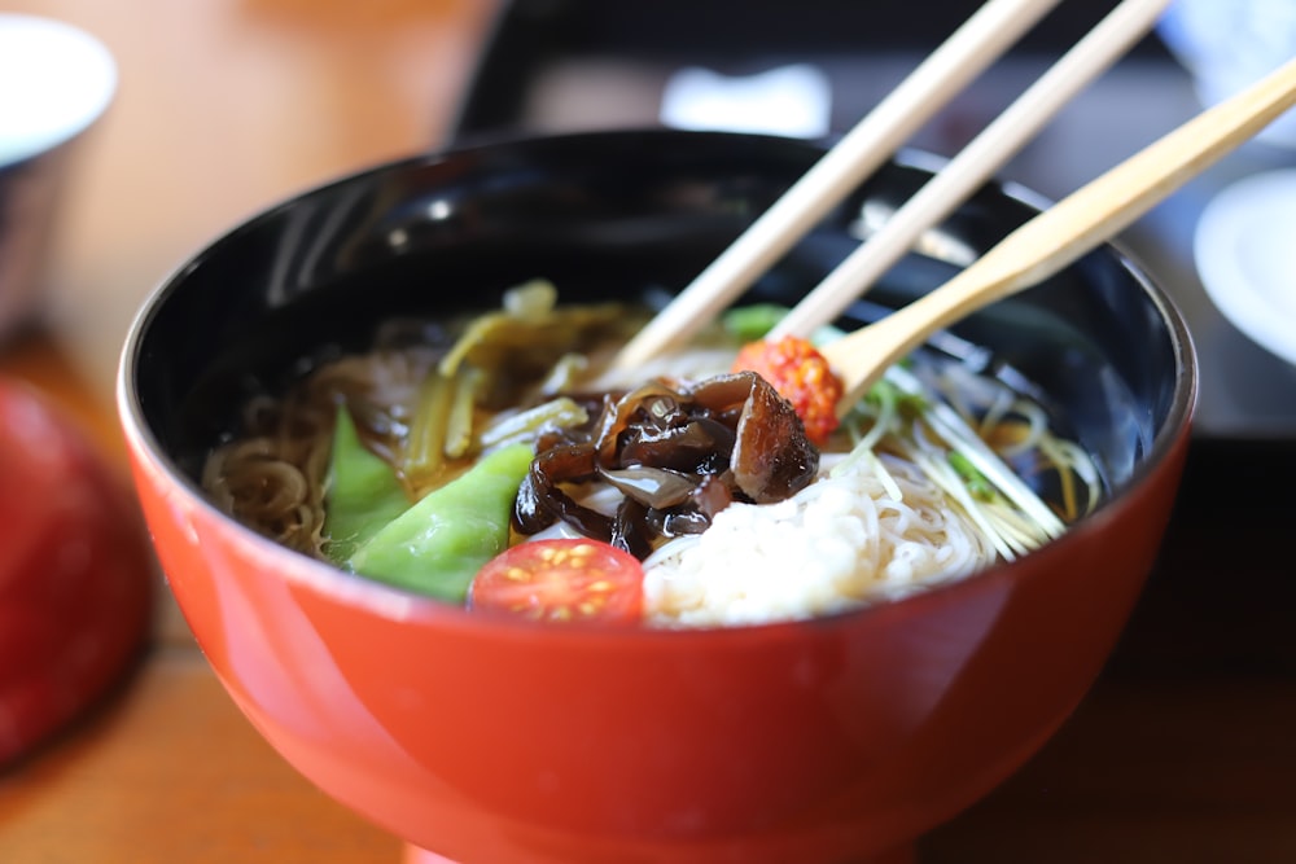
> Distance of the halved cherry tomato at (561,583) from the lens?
256 millimeters.
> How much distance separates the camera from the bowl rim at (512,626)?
214 millimeters.
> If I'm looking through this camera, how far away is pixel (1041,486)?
316 millimeters.
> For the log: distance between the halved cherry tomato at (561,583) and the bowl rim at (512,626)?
42 millimeters.
